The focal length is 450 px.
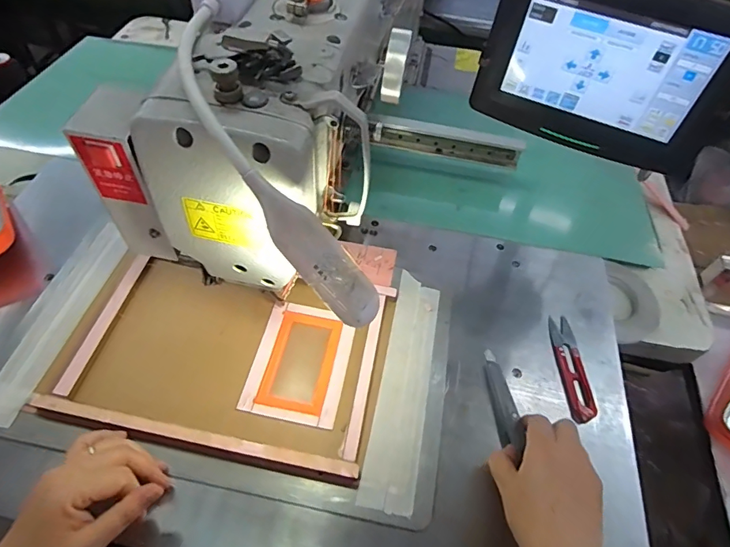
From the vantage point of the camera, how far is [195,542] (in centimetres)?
35.6

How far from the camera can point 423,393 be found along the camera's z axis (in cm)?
44.3

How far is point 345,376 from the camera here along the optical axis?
0.45 m

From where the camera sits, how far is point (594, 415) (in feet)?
1.44

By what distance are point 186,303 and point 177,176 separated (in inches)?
9.00

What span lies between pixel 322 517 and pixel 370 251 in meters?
0.29

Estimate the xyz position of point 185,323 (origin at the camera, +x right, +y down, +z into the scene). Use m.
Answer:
(-0.188, 0.053, 0.472)

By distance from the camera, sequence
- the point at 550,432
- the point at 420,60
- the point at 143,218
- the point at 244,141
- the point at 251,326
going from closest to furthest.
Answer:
the point at 244,141
the point at 143,218
the point at 550,432
the point at 251,326
the point at 420,60

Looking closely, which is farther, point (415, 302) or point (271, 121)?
point (415, 302)

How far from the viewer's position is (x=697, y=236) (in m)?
1.06

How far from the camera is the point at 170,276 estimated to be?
0.50m

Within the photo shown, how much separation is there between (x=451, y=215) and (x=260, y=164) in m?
0.41

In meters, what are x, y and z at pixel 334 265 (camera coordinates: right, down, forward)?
(-0.019, -0.005, 0.280)

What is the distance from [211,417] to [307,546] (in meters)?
0.14

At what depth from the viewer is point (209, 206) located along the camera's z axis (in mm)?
303

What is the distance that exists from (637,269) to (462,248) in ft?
1.19

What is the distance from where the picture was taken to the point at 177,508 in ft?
1.22

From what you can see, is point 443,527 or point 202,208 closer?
point 202,208

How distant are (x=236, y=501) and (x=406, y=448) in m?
0.15

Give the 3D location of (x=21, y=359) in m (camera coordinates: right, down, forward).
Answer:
(-0.339, 0.085, 0.442)

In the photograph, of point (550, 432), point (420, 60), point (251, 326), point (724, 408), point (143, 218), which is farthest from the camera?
point (420, 60)

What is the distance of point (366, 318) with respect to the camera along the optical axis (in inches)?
11.47

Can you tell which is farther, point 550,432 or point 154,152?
point 550,432
